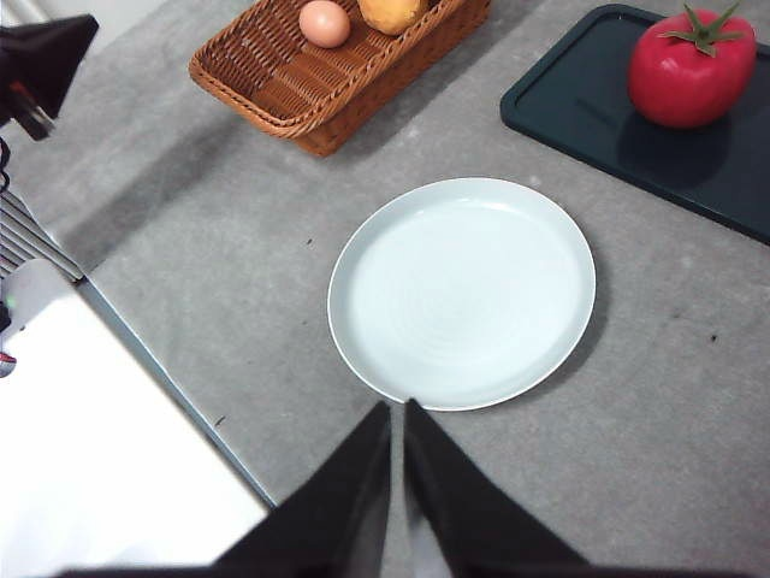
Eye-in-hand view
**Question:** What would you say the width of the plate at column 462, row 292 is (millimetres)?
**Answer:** The plate at column 462, row 292 is approximately 184mm in width.

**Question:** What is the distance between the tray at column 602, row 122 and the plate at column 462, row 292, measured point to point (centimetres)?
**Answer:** Between the tray at column 602, row 122 and the plate at column 462, row 292, the distance is 18.2cm.

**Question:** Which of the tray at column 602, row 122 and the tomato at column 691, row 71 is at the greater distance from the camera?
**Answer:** Of the pair the tray at column 602, row 122 and the tomato at column 691, row 71, the one farther out is the tray.

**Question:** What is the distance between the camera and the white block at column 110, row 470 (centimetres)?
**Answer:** The white block at column 110, row 470 lies at roughly 39.3cm from the camera.

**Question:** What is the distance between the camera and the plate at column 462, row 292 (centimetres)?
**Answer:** The plate at column 462, row 292 sits 38.7cm from the camera.

